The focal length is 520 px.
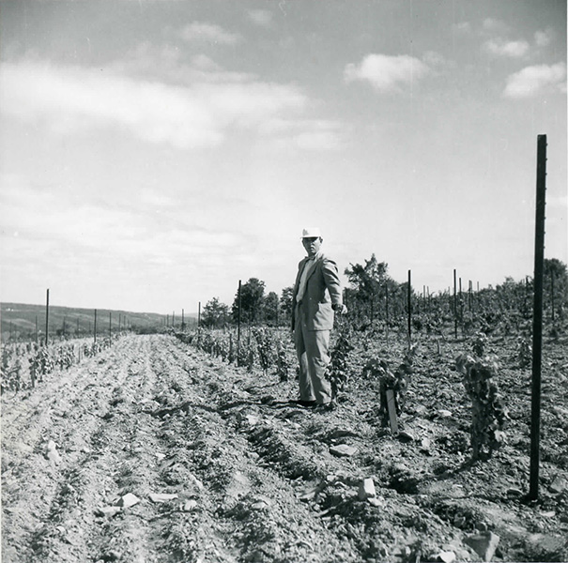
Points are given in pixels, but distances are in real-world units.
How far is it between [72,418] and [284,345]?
5.33m

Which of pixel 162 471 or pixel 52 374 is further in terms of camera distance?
pixel 52 374

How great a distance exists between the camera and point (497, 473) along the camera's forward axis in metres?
3.54

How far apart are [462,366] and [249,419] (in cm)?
237

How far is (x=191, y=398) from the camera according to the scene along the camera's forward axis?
275 inches

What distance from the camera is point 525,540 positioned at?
8.68 feet

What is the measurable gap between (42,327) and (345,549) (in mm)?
71345

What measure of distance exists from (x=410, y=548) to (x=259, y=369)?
27.3 ft

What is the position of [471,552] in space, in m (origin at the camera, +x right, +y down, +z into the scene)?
(0.92, 1.33, 2.54)

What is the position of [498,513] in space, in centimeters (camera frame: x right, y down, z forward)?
(122, 133, 295)

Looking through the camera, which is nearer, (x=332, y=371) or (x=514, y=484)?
(x=514, y=484)

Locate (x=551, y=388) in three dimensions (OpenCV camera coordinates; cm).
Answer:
(335, 134, 646)

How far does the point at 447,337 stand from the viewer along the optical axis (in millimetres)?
15906

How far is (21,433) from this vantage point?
15.9 feet

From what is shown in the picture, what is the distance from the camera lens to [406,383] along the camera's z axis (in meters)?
5.02

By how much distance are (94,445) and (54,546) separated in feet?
7.21

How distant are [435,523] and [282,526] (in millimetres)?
830

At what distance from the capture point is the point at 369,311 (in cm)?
2677

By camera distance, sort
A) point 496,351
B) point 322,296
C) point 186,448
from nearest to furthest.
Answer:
point 186,448, point 322,296, point 496,351

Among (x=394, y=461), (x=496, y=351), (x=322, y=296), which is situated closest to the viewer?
(x=394, y=461)

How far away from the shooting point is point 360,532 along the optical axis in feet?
8.98

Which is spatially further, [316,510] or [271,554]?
[316,510]

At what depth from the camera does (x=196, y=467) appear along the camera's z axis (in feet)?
13.3
